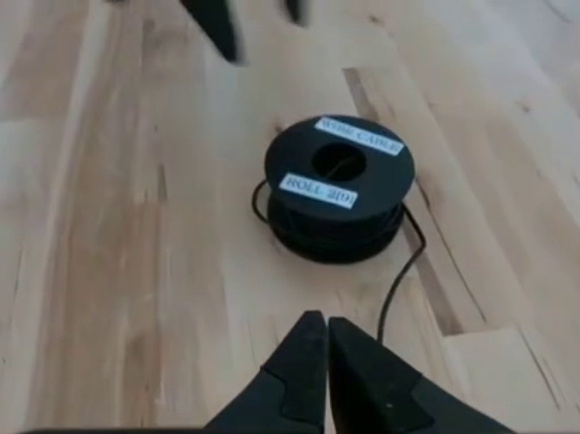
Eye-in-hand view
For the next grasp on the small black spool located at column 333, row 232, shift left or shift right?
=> That's right.
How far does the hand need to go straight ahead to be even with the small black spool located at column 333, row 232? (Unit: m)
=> About 0.089 m along the axis.
